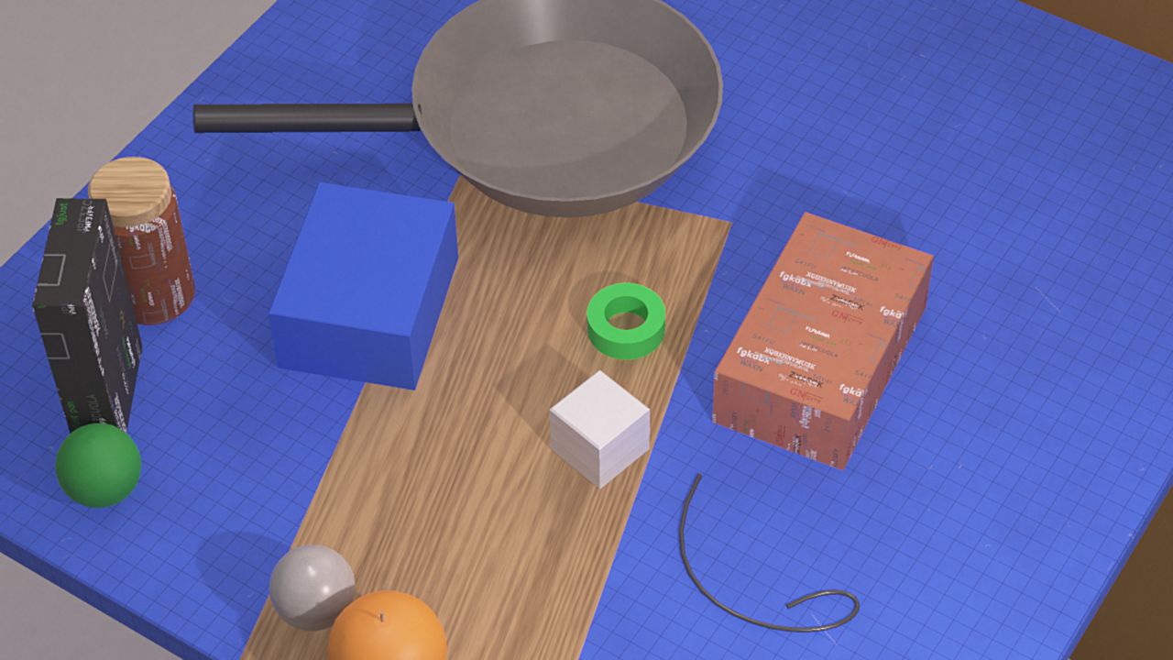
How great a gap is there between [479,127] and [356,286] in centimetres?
23.4

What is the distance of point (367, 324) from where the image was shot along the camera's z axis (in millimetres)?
1696

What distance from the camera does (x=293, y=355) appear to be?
68.36 inches

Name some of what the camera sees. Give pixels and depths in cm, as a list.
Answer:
- pan [539,102]: 191.5 cm

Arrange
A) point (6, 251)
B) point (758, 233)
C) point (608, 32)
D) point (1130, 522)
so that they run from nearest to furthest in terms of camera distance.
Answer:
point (1130, 522) → point (758, 233) → point (608, 32) → point (6, 251)

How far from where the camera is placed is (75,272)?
1.600 m

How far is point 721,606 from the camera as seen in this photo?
5.307 feet

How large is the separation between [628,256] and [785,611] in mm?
331

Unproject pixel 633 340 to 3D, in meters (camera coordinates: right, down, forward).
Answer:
(0.034, 0.008, 1.742)

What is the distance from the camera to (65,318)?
1.593 meters

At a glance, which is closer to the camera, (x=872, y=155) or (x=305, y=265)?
(x=305, y=265)

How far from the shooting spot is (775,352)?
1682 millimetres

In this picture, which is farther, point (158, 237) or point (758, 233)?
point (758, 233)

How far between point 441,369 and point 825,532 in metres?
0.304

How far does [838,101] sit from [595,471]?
42.0 centimetres

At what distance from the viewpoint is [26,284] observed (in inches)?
71.14

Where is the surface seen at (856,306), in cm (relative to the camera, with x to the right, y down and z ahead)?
(19.0, -1.6, 170.7)

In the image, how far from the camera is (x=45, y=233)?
1839mm
